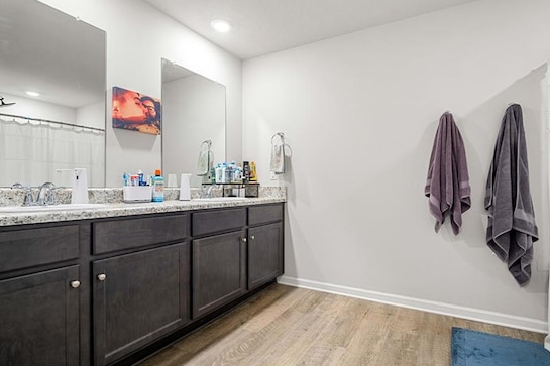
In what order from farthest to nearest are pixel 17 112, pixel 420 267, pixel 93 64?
pixel 420 267, pixel 93 64, pixel 17 112

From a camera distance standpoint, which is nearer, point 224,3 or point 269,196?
point 224,3

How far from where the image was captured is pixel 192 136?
2.86 meters

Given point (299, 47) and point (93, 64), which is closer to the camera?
point (93, 64)

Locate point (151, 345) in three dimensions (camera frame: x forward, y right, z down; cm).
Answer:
(185, -74, 98)

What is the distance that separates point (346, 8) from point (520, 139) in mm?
1653

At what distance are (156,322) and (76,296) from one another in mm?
512

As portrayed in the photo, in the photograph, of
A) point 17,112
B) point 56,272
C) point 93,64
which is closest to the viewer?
point 56,272

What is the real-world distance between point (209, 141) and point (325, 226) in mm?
1430

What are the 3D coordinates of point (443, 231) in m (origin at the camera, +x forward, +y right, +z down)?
(2.40, 1.38, 0.39)

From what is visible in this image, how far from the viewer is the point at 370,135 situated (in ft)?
8.91

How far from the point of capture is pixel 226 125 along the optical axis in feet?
10.7

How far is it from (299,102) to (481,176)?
177cm

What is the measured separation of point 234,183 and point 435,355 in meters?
2.12

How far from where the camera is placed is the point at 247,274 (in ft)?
8.44

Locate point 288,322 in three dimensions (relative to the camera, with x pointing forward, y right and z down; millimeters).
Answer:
(2293, 103, 1058)

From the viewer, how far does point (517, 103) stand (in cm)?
213

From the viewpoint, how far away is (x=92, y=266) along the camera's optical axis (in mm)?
1476

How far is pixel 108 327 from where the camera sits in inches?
60.2

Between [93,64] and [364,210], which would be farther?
[364,210]

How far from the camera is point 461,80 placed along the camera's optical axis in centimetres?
233

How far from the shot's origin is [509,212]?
80.4 inches

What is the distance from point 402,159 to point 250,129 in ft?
5.43
